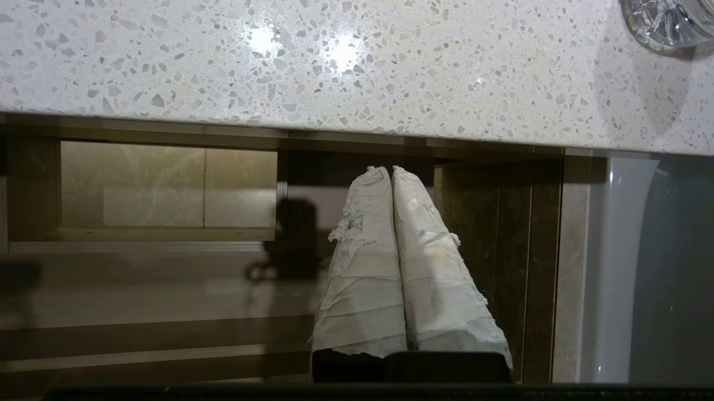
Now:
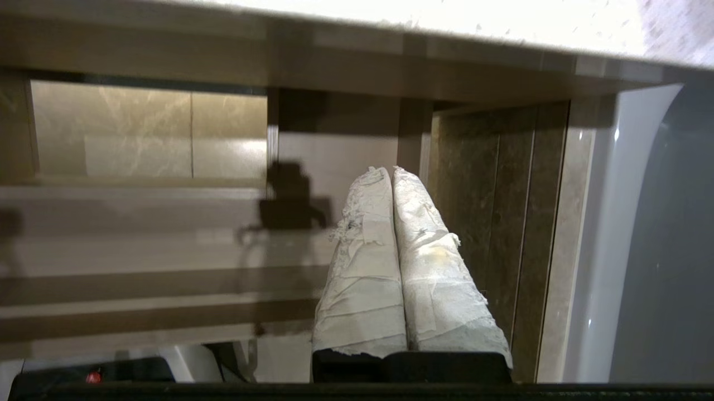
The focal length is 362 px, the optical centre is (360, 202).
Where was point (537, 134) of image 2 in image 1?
[534, 189]
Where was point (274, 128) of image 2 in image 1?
[283, 183]
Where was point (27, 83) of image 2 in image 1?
[58, 145]
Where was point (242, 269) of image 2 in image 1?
[249, 319]
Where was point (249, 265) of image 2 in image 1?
[256, 316]
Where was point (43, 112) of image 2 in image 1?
[68, 167]
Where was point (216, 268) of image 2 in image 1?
[223, 318]
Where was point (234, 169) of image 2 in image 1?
[244, 217]
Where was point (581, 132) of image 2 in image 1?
[576, 188]
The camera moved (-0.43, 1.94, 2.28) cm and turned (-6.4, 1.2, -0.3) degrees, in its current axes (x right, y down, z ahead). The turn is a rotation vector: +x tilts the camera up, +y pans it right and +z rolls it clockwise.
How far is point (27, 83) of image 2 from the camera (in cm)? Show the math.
Match in image 1: (58, 145)
Lens distortion: small
With the camera's turn undone = (58, 145) rotated by (6.4, -1.2, 0.3) degrees = (38, 99)
Parallax in y = 99 - 83 = 16 px
Pixels from centre = 99 - 202 = -103 px
Depth = (focal length * move down - pixels from centre * move ahead) / parallax = (362 * 1.94 - (-103) * 2.28) / 16 = (702.28 - (-234.84)) / 16 = 937.12 / 16 = 58.6 cm
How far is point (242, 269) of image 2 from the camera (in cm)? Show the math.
Match in image 1: (249, 319)
Lens distortion: small
With the camera's turn undone = (249, 319) rotated by (6.4, -1.2, 0.3) degrees = (244, 276)
Parallax in y = 276 - 269 = 7 px, too small to triangulate
Depth ≈ 71.1 cm
